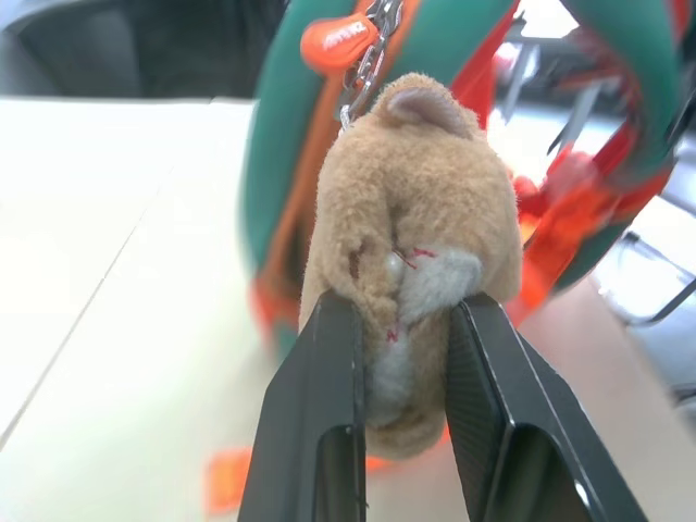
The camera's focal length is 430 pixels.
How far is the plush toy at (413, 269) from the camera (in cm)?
8.8
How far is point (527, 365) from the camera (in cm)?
6.5
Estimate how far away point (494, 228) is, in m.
0.081
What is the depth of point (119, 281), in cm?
35.8
